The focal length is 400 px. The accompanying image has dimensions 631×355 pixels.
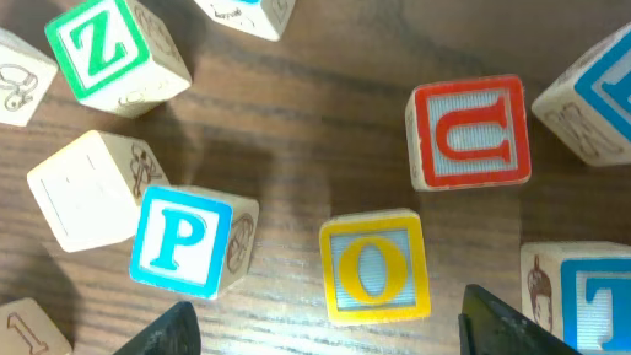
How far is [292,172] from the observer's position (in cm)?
14.9

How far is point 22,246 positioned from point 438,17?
0.188 m

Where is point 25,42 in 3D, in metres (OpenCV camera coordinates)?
(-0.120, -0.056, 0.164)

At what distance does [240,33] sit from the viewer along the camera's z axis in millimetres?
154

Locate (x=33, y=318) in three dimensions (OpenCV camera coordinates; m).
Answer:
(-0.110, 0.055, 0.154)

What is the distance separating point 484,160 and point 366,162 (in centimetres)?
4.5

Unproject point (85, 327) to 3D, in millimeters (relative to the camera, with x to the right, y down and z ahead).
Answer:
(-92, 60, 158)

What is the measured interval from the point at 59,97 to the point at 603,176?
20.9 cm

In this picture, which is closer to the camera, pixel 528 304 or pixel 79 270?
pixel 528 304

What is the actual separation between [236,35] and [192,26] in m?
0.019

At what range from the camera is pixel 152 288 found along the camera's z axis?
15.5 cm

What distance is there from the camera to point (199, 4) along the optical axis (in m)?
0.142

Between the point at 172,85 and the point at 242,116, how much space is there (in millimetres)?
28

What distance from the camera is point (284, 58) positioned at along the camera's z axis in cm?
15.1

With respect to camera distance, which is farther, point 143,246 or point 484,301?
point 143,246

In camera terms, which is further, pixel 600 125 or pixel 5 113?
pixel 5 113

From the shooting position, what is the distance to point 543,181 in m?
0.137

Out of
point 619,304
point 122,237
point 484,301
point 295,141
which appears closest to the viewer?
point 484,301

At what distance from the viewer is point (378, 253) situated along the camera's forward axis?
0.110m

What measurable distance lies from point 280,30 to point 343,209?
0.070 metres

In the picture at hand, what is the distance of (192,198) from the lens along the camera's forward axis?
0.122 m

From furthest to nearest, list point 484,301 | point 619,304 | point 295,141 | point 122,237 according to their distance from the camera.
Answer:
point 295,141 > point 122,237 > point 619,304 > point 484,301

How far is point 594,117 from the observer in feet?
0.360
